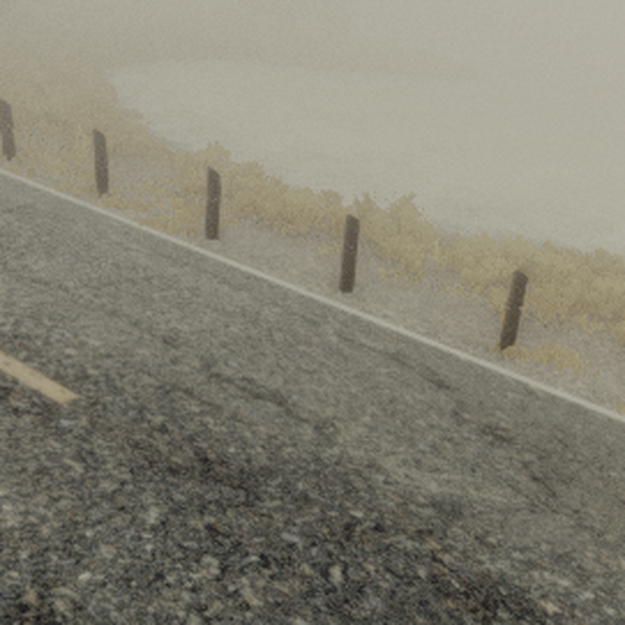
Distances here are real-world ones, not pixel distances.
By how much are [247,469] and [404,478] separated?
1187 mm

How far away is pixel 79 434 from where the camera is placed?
6080 mm

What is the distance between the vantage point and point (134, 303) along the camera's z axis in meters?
8.61

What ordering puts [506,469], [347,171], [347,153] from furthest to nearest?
[347,153] → [347,171] → [506,469]

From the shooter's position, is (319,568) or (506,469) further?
(506,469)

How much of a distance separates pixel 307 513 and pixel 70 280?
4923 mm

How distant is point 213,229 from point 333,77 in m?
29.9

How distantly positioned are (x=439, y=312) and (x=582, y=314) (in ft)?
7.21

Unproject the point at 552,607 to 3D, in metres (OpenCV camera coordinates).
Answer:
(1.53, 1.89, 4.38)

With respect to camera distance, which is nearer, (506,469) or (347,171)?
(506,469)

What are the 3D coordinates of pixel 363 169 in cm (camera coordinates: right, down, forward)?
(145, -361, 1937)

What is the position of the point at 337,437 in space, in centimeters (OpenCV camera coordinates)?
(25, 105, 622)

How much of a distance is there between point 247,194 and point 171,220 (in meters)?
1.60

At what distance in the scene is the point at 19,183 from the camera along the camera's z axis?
12933 millimetres

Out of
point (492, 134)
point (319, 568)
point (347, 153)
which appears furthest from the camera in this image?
point (492, 134)

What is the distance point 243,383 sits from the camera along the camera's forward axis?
700 cm

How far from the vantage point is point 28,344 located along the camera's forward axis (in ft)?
24.5

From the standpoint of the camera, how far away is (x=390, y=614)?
4.34m

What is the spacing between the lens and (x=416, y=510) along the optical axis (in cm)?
530

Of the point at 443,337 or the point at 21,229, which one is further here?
the point at 21,229

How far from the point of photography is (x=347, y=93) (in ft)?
114

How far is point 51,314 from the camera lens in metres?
8.13
